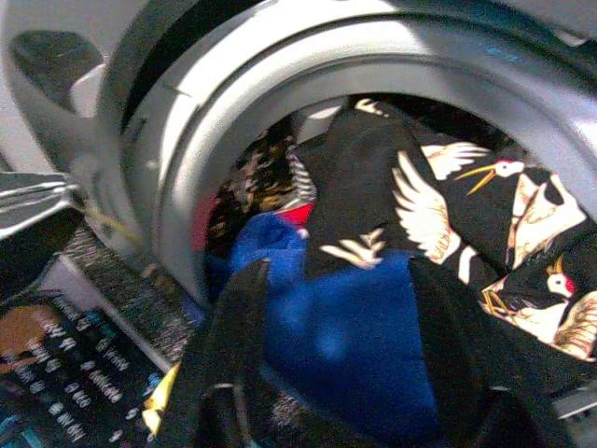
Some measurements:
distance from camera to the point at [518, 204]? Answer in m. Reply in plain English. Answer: The z-distance from the camera to the point at [518, 204] is 0.31 meters.
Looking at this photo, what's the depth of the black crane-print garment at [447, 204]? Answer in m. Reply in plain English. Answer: The z-distance from the camera to the black crane-print garment at [447, 204] is 0.33 meters.
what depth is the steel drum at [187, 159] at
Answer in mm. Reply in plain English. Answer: Looking through the camera, the steel drum at [187, 159] is about 304 millimeters away.
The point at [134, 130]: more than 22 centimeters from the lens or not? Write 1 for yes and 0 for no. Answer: 1
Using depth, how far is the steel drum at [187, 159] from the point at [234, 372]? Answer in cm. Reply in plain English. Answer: In the real scene, the steel drum at [187, 159] and the point at [234, 372] are separated by 26 centimeters, point to point.
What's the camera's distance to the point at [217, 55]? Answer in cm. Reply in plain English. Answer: The z-distance from the camera to the point at [217, 55] is 29 centimeters.
